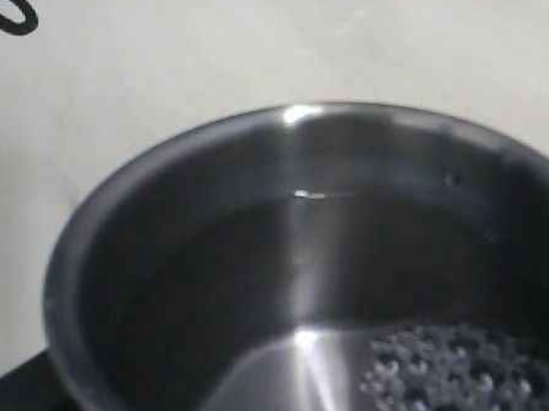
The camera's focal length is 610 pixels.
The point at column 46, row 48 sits 38.7 centimetres from the camera.
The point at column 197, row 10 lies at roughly 43.9 centimetres from the camera.
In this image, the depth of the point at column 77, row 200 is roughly 25.6 centimetres.
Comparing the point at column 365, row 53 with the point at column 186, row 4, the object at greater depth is the point at column 186, row 4.
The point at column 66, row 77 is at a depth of 35.2 centimetres.
